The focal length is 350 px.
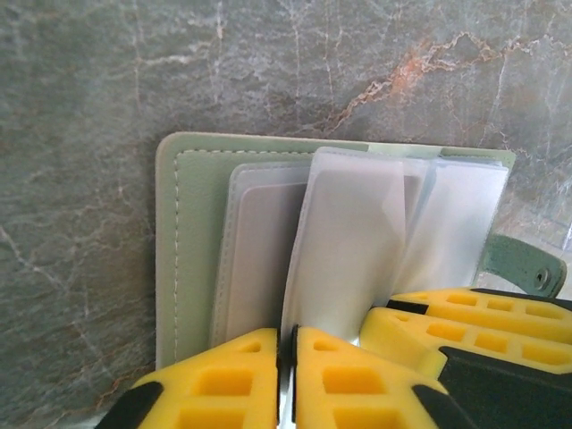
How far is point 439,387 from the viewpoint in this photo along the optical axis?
0.062m

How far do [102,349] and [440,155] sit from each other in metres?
0.125

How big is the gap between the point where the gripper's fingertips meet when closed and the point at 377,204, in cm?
4.9

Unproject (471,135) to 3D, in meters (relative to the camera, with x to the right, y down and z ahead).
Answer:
(0.077, -0.032, 0.141)

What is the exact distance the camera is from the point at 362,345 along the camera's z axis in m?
0.125

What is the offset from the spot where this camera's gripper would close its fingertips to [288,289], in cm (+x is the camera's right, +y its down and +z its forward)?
(0.1, -1.5, 0.1)

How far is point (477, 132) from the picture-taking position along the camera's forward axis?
143 mm

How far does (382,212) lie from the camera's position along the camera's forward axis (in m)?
0.111

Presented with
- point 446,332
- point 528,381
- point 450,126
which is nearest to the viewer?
point 528,381

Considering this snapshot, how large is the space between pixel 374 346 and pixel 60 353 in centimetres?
9.1

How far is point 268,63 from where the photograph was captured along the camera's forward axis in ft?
0.255

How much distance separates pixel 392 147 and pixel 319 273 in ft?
0.154

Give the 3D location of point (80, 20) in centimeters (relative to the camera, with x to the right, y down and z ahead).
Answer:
(-3.2, -3.1, 5.6)

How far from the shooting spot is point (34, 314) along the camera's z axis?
0.215 ft

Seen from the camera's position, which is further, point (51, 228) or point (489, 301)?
point (489, 301)

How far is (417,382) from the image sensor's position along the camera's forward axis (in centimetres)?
6.4

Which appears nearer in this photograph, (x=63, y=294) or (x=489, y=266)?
(x=63, y=294)

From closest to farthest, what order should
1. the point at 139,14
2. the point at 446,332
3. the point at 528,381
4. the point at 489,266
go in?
the point at 139,14 < the point at 528,381 < the point at 446,332 < the point at 489,266

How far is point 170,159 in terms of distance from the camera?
0.069 metres

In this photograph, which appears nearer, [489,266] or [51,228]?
[51,228]

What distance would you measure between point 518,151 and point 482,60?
0.069 metres

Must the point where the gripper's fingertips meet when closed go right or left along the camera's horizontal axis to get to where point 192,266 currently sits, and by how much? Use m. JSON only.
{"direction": "left", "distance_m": 0.021}

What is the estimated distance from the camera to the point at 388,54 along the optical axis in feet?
0.324

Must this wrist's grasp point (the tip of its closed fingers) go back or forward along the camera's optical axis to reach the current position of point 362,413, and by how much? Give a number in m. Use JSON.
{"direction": "back", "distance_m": 0.036}

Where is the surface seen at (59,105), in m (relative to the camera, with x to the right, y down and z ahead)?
(-0.037, -0.018, 0.058)

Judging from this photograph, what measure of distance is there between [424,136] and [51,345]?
0.399 ft

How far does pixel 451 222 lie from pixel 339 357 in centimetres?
9.8
